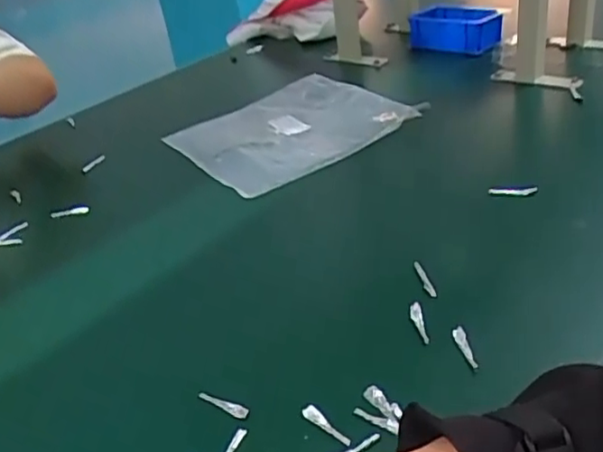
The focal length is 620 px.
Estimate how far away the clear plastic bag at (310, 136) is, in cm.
85.6
